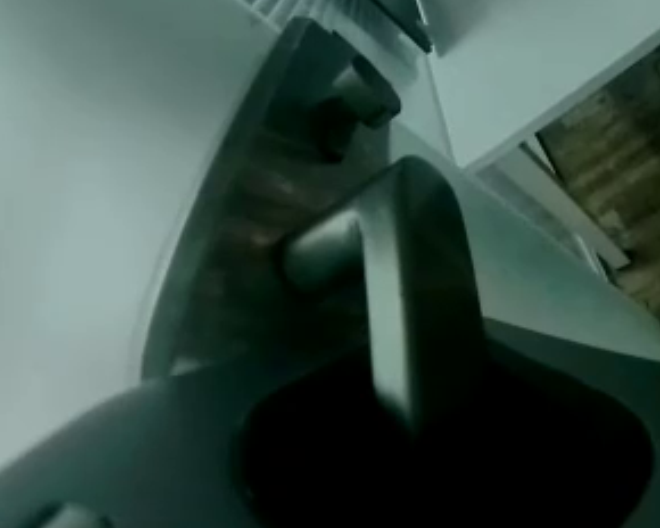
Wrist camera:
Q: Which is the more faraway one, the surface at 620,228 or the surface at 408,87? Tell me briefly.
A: I'd go with the surface at 620,228.
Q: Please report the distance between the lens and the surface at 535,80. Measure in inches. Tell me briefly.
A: About 13.4 in.
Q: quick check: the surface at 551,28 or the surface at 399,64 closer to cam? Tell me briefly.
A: The surface at 551,28 is the nearer one.
